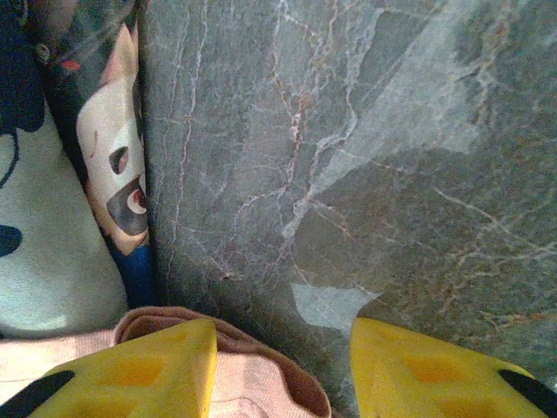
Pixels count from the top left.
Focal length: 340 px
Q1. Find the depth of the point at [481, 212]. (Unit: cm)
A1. 6.6 centimetres

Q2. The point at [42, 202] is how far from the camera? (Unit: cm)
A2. 9.0 centimetres

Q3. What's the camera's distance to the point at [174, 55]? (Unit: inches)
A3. 3.7 inches

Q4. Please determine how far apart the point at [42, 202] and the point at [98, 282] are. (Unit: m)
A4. 0.031 metres

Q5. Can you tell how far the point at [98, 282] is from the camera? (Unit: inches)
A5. 4.2 inches

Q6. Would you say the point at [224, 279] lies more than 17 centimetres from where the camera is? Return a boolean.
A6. false

